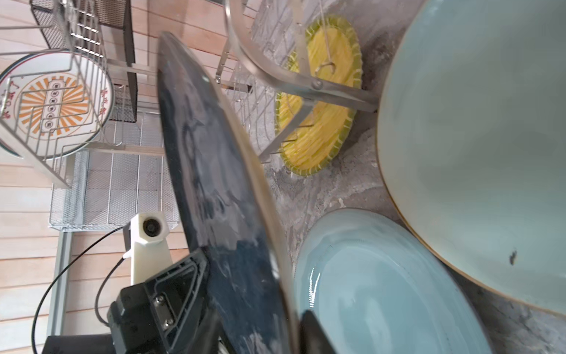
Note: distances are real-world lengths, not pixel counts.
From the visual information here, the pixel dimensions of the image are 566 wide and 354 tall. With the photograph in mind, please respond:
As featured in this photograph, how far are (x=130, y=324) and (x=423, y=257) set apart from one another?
0.777ft

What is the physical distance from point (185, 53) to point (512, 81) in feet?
0.626

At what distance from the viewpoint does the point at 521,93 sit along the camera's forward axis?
0.534ft

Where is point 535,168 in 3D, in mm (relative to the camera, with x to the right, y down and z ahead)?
(142, -4, 156)

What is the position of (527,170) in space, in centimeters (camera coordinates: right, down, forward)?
(14.0, -0.3, 15.8)

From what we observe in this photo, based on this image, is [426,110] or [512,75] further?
[426,110]

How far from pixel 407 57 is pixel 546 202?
126mm

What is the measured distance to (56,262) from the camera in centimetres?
60.3

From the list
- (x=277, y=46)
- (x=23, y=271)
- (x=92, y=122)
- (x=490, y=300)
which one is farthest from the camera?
(x=23, y=271)

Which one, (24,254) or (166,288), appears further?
(24,254)

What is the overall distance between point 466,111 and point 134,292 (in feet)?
0.966

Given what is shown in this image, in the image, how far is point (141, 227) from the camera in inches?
9.84

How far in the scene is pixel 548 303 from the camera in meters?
0.131

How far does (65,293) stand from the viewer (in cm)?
59.9

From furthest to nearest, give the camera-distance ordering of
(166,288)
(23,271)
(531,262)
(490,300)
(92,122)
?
(23,271) → (92,122) → (166,288) → (490,300) → (531,262)

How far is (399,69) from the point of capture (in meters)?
0.213

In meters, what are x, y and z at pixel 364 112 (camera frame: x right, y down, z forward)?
(0.082, -0.062, 0.269)

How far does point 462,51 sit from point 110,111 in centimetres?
42.4

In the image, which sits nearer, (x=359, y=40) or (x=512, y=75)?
(x=512, y=75)

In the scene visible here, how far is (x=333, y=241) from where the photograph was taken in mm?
279

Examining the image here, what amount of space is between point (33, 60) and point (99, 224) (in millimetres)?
421

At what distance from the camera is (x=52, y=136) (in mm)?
338

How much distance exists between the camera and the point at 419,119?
21.9cm
